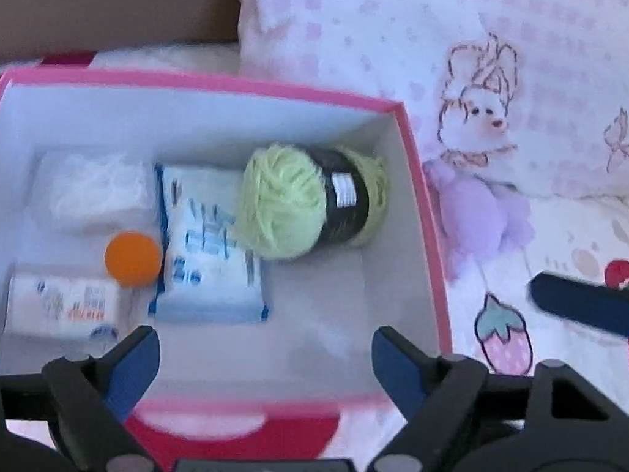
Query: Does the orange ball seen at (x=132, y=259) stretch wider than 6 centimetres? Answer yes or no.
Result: No.
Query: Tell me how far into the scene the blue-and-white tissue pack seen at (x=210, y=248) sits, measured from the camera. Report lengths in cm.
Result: 33 centimetres.
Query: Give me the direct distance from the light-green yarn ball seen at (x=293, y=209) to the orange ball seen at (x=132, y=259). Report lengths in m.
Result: 0.11 metres.
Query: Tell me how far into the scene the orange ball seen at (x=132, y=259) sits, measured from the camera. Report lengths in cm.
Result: 30 centimetres.
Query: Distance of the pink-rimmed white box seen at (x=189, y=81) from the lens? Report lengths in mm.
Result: 290 millimetres.
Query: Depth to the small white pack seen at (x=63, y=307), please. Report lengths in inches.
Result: 11 inches.
